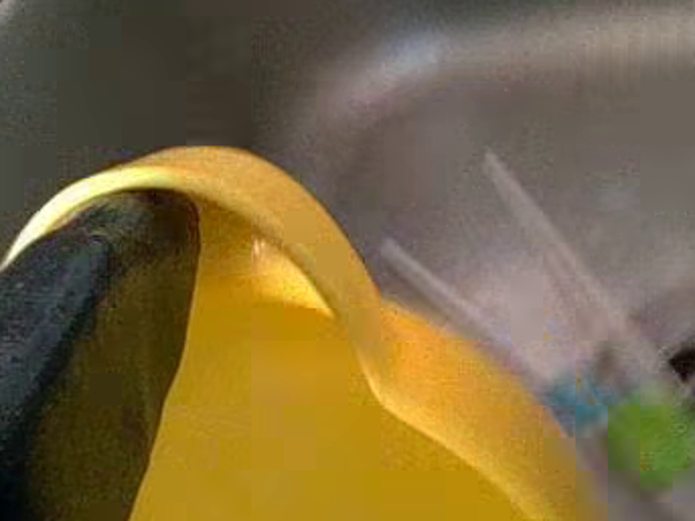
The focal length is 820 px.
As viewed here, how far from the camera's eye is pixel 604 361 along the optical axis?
10.06 inches

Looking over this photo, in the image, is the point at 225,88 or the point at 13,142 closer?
the point at 13,142

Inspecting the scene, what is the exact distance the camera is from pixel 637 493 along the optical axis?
0.772 feet

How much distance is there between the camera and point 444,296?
0.945ft

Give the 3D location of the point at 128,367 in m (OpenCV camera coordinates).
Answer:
(-0.020, 0.010, 0.077)

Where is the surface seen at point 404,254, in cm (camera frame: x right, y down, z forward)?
(2.1, -0.3, 30.2)

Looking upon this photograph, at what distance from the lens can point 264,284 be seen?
0.106 m

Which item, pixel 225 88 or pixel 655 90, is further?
pixel 225 88

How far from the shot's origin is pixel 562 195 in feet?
0.941

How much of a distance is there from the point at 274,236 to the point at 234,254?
0.040 feet

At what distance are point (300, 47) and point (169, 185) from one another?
0.786ft

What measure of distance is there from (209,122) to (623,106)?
0.159 meters

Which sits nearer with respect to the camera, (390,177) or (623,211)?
(623,211)

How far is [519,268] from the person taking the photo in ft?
0.924

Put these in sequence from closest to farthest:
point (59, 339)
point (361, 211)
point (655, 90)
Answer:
point (59, 339)
point (655, 90)
point (361, 211)

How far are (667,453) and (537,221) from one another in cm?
8.9

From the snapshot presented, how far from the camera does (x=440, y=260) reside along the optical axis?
0.969 ft

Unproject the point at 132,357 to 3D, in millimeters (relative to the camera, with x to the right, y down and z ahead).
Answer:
(-20, 9, 79)

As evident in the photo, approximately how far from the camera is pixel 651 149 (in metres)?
0.280

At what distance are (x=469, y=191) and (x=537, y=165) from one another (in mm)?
27

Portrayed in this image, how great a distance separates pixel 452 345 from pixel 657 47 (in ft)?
0.730

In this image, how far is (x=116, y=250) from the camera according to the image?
7.8cm

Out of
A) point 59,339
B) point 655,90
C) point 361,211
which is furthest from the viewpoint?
point 361,211
